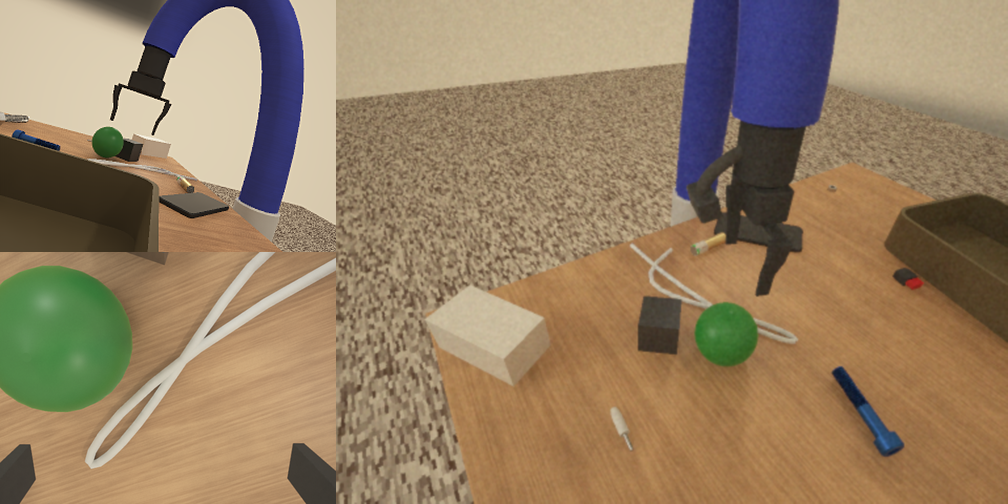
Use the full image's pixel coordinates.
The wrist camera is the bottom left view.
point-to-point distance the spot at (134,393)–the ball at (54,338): 90 mm
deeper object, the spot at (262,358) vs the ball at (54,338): the spot at (262,358)
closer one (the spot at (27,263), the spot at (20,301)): the spot at (20,301)
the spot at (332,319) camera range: 170 mm
